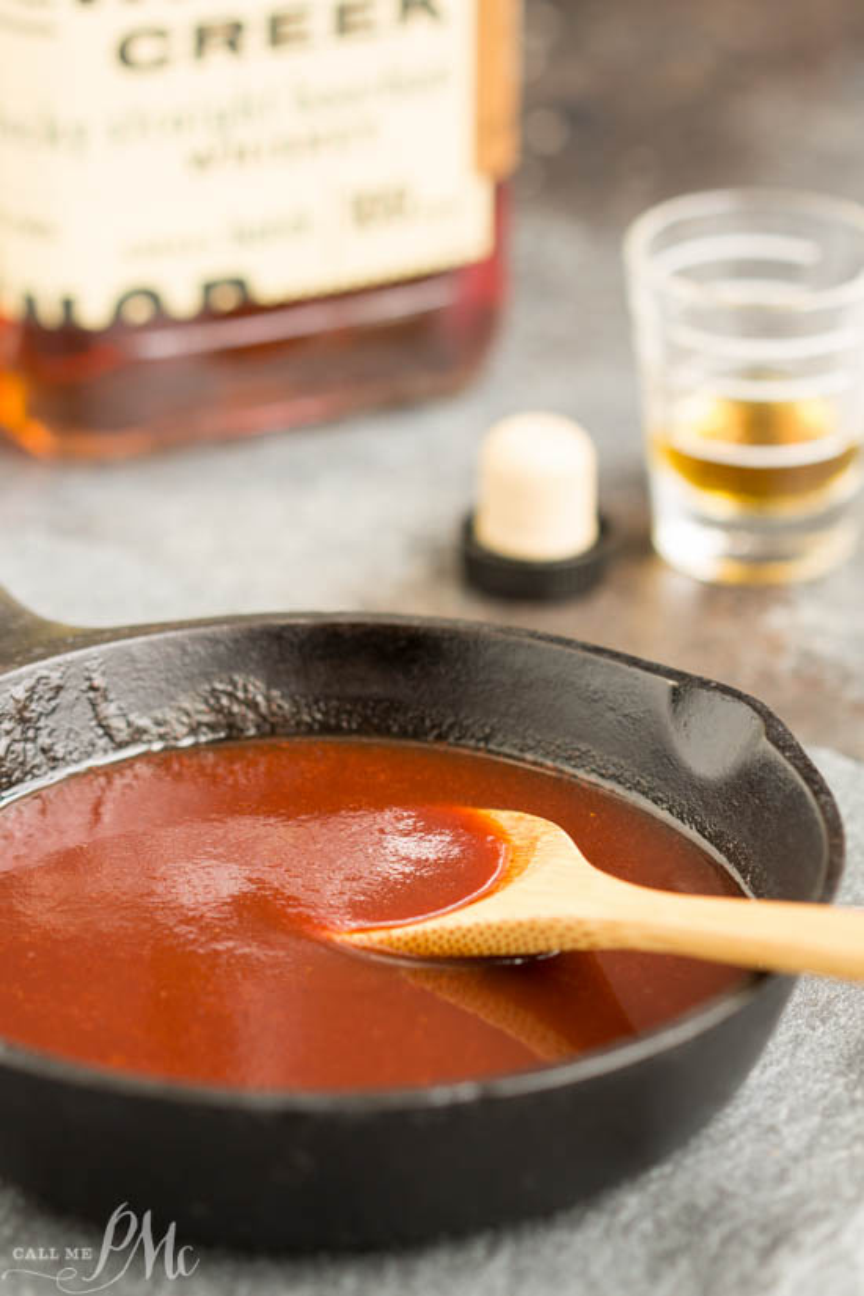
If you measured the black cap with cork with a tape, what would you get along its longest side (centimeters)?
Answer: 3.7 cm.
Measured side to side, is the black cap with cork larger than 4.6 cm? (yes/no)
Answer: No.
